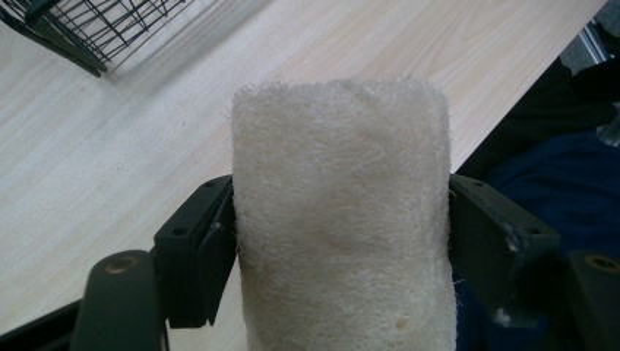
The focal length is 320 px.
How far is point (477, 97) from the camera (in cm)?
24.7
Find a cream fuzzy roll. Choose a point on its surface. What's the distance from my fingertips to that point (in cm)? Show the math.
Where the fingertips would meet: pixel (337, 196), depth ≈ 11.4 cm
Cream fuzzy roll: pixel (341, 142), depth ≈ 7.3 cm
Ahead = object depth − fingertip depth = 7.3 − 11.4 = -4.1 cm
Right of the fingertips ≈ -0.2 cm
Down from the fingertips ≈ -1.5 cm
Straight-line distance = √(ahead² + right² + down²) = √((-4.1)² + (-0.2)² + (-1.5)²) = 4.4 cm
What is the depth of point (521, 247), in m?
0.066
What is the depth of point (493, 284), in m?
0.073
